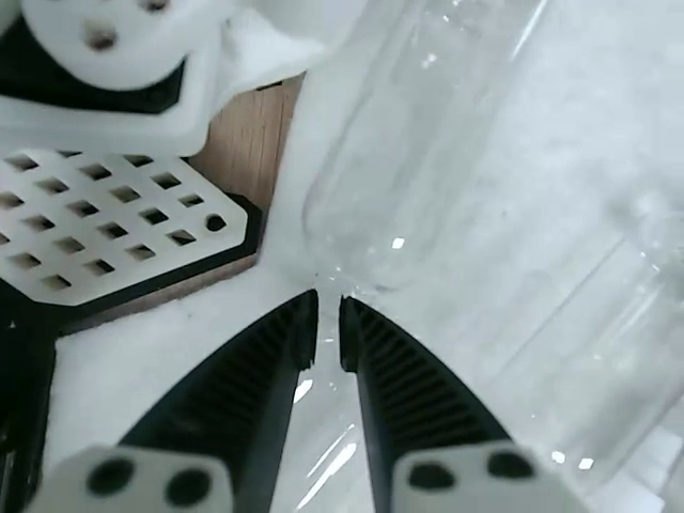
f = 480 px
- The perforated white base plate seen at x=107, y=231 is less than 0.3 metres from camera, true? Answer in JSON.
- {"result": true}
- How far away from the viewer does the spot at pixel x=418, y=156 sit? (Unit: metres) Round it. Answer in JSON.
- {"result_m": 0.17}
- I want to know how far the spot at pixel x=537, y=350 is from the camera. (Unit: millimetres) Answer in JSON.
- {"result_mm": 178}
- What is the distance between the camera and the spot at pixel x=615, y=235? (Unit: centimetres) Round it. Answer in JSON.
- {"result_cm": 19}
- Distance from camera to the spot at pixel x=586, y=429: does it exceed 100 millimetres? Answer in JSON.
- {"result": true}
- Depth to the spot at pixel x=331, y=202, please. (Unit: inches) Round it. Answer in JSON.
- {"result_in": 6}
